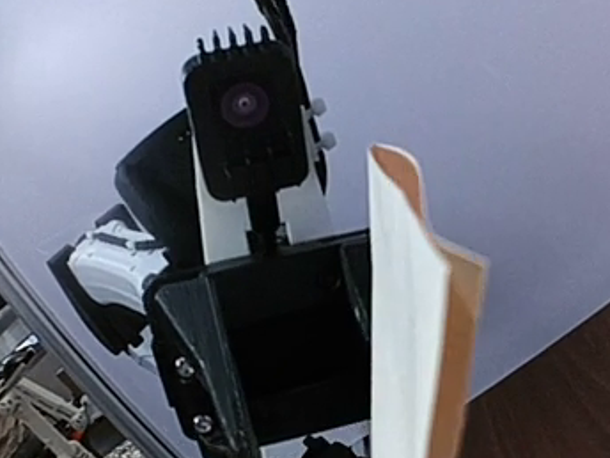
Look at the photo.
Prompt: Tell me if the point at (442, 199) is beyond 340 millimetres from the camera. Answer yes or no.
Response: yes

Prompt: Tell me if the point at (523, 71) is beyond 500 millimetres from the camera. Answer yes or no.
Response: yes

Prompt: Tell me if the point at (87, 354) is beyond 1600 millimetres from the camera. Answer yes or no.
Response: no

Prompt: Tell me if the point at (405, 84) is beyond 400 millimetres from the camera. Answer yes or no.
Response: yes

Prompt: Tell me if the point at (75, 63) is beyond 1600 millimetres from the camera. Answer yes or no.
Response: no

Prompt: Tell me if the point at (593, 352) is beyond 1000 millimetres from the camera. Answer yes or no.
Response: no

